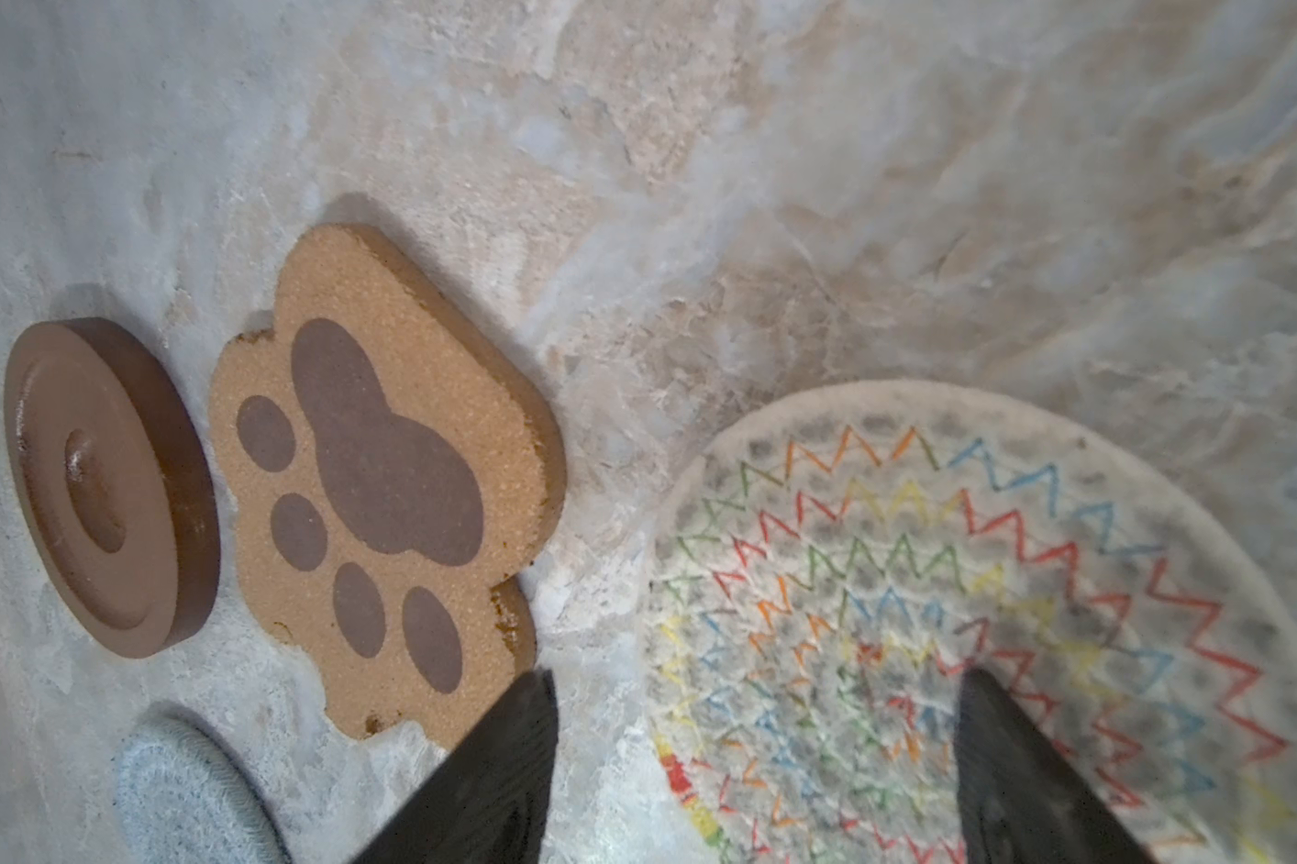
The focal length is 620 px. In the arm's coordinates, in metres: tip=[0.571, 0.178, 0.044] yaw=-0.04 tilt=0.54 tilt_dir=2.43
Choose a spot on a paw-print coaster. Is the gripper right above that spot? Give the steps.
Paw-print coaster: pixel (389, 445)
Going straight down, the gripper lands at: (775, 644)
Offset right in the image: about -0.094 m
Offset up in the image: about 0.024 m
Image right, in the arm's axes = (cos(yaw), sin(yaw)) = (cos(-0.04), sin(-0.04)) = (0.999, -0.040)
Image up, in the arm's axes = (-sin(yaw), cos(yaw)) = (0.040, 0.999)
Move = offset right * image right + offset up * image up = -0.094 * (0.999, -0.040) + 0.024 * (0.040, 0.999) = (-0.093, 0.028) m
New position = tip + move = (0.571, 0.178) + (-0.093, 0.028) = (0.478, 0.206) m
Length of the move = sqrt((-0.093)^2 + 0.028^2) = 0.097 m
Lined up (within 0.02 m)? 0.097 >= 0.02, so no
